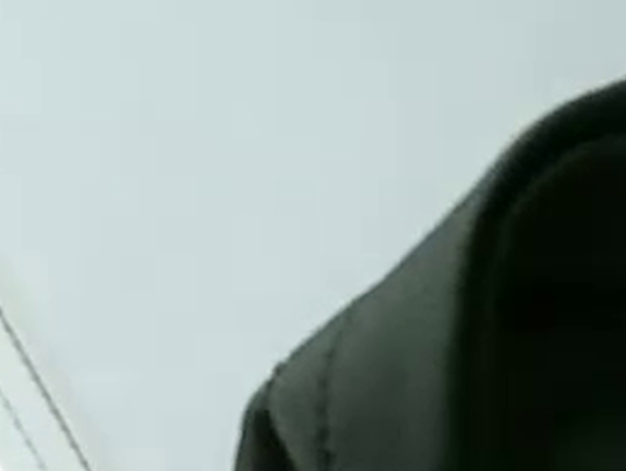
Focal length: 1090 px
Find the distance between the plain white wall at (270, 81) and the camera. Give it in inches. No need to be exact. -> 28in
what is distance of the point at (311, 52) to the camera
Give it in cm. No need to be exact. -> 70cm
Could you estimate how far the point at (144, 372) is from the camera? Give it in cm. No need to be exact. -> 71cm
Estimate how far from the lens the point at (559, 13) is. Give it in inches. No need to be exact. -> 26in
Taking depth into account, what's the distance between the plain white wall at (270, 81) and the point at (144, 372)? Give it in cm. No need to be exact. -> 20cm
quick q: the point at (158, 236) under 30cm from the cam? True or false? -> false
